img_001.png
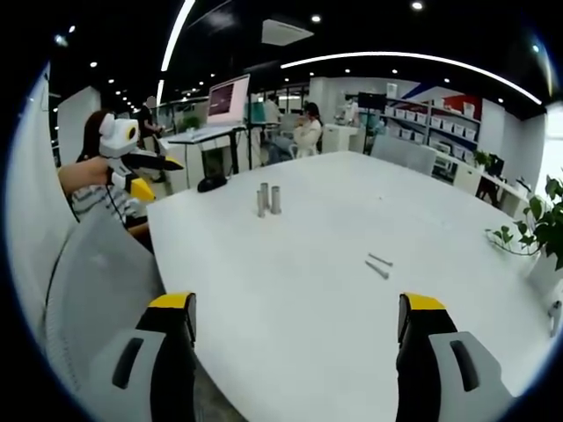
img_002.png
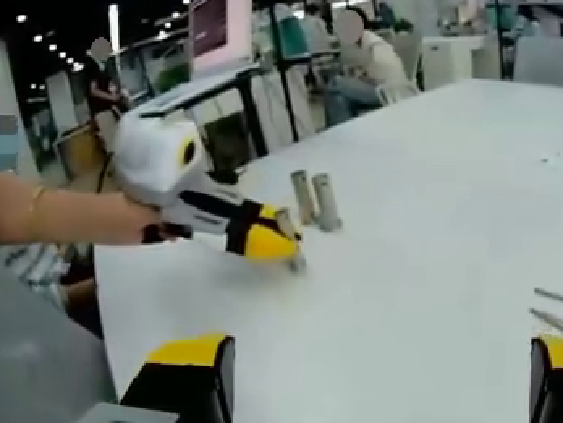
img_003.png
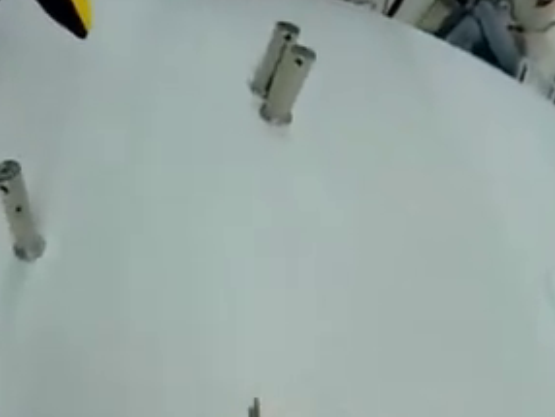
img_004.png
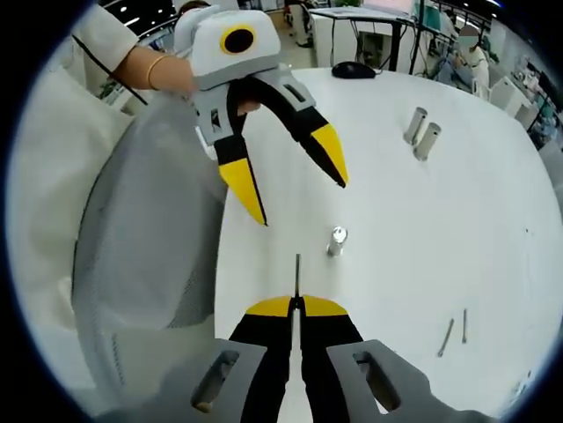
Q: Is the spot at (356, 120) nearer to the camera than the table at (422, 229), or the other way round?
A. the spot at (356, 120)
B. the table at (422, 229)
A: B
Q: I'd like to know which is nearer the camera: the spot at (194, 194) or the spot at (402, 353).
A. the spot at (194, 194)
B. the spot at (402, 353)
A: B
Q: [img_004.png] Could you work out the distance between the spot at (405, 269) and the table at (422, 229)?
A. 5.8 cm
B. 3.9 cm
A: A
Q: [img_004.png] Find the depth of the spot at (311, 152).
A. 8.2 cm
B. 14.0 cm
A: B
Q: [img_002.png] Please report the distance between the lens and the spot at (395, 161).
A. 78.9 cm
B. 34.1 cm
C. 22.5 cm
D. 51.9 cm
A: D
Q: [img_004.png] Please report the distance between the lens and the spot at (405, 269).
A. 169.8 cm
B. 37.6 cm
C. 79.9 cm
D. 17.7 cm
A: D
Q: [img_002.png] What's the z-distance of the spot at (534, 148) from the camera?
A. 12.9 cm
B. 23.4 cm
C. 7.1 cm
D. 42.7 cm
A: D
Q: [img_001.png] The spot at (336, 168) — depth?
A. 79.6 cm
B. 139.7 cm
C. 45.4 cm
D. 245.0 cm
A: A
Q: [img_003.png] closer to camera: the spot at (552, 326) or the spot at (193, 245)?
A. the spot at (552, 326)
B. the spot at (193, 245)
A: B
